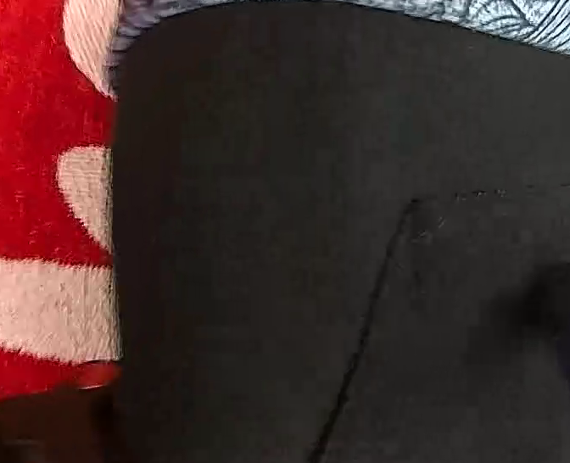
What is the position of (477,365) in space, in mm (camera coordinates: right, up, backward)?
(37, -28, -99)

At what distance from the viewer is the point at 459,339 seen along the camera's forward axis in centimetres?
9.8

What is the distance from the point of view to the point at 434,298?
3.87 inches

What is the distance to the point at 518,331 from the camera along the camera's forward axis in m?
0.10

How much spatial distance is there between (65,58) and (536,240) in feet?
0.47

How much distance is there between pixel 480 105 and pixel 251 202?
5.4 centimetres

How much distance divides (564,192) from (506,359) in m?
0.04

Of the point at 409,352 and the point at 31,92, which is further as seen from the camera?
the point at 31,92

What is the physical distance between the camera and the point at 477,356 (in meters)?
0.10

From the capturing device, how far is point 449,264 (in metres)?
0.10

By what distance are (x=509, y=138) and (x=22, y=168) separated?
0.14 metres

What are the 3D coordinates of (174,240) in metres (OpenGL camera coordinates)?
(-0.019, -0.002, -0.090)

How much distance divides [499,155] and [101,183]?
0.11m

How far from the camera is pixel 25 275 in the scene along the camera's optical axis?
0.14 m

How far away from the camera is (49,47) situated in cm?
14.8

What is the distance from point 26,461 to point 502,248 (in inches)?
4.06

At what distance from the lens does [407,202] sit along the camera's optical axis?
0.10 meters

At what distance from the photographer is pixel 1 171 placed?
0.474ft

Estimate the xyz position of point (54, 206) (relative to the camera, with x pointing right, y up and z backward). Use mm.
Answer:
(-70, 5, -148)

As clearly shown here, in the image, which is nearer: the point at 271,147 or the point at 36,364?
the point at 271,147
